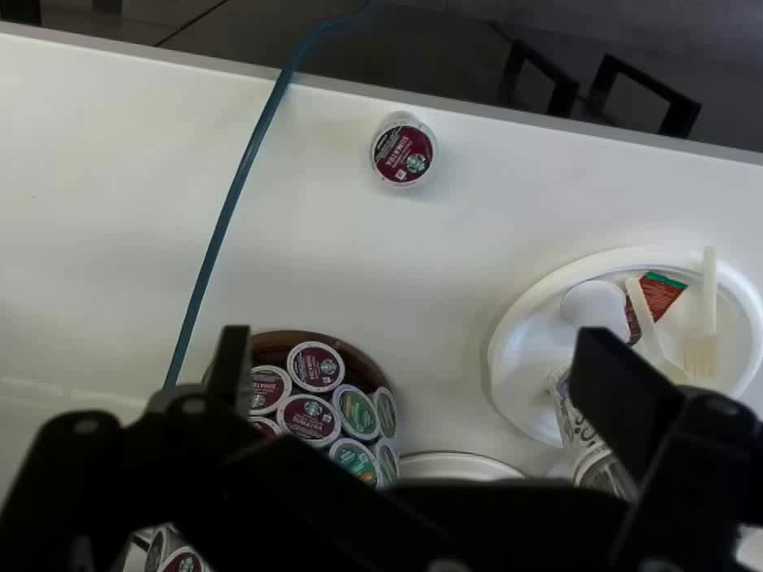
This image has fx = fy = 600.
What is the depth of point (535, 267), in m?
0.468
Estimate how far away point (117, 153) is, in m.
0.444
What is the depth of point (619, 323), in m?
0.478
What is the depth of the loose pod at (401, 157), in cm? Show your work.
Actual size ≈ 4.9 cm
Endpoints: (385, 183), (423, 123)
Apparent size = √((423 - 385)² + (183 - 123)²) = 71 px
Depth = focal length · actual size / apparent size = 600 · 4.9 / 71 = 41.4 cm
